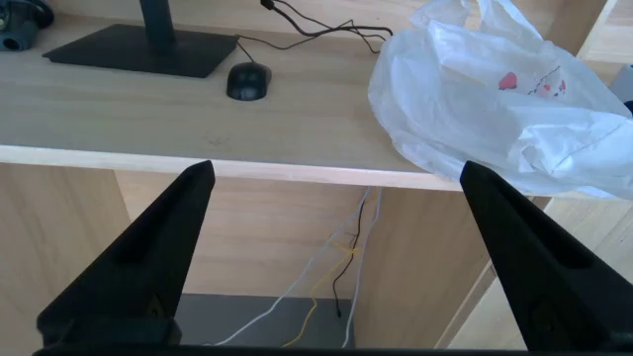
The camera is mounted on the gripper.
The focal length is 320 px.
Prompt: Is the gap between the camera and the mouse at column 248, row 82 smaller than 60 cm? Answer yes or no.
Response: yes

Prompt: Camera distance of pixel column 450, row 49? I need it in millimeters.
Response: That's 445 mm.

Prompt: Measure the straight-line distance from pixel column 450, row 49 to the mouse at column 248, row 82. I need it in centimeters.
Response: I get 28.1 cm.

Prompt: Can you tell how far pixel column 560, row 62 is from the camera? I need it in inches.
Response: Roughly 14.7 in.

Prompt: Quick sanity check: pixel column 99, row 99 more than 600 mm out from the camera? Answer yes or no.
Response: no

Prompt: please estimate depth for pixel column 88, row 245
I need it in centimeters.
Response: Roughly 78.4 cm.

